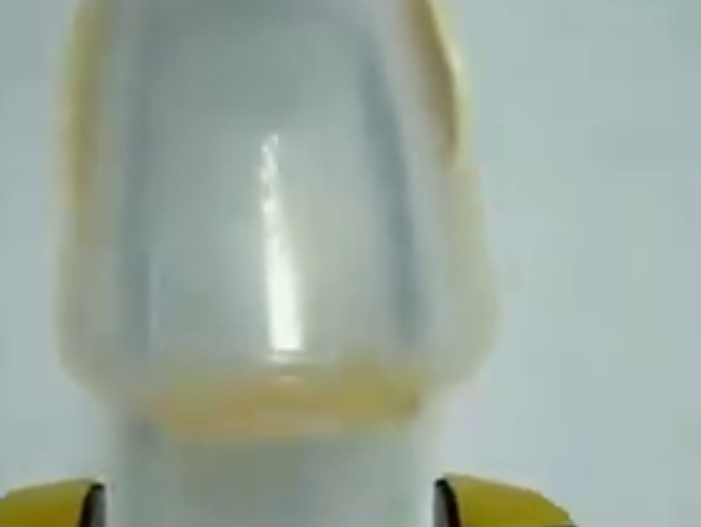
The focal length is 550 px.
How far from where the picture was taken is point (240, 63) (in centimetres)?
23.4

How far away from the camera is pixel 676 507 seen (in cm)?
20.0

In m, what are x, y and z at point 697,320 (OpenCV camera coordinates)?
(0.168, 0.030, 0.227)

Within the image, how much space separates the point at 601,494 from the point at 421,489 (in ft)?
0.261

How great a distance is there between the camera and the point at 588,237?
231 mm

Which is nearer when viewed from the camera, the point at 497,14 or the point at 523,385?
the point at 523,385

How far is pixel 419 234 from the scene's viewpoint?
0.220 m

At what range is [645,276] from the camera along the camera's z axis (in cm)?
22.9

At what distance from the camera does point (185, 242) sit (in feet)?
0.680

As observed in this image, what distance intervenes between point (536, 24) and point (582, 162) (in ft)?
0.273

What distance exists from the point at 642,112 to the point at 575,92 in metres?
0.043

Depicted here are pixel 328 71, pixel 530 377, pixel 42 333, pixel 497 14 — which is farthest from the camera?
pixel 497 14

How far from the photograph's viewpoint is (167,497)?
0.179 m

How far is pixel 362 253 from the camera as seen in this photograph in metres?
0.215

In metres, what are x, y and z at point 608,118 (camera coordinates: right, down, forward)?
(0.134, -0.071, 0.253)

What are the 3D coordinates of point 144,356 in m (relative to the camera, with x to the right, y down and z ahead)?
(-0.076, 0.036, 0.192)

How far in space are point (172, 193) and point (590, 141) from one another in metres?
0.195

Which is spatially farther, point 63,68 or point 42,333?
point 63,68

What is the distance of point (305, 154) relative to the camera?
8.84 inches

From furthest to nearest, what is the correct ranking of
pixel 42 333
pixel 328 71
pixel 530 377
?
1. pixel 328 71
2. pixel 530 377
3. pixel 42 333

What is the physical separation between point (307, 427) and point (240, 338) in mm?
41

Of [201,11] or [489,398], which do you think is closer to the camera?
[489,398]

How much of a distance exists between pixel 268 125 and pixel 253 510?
0.506ft
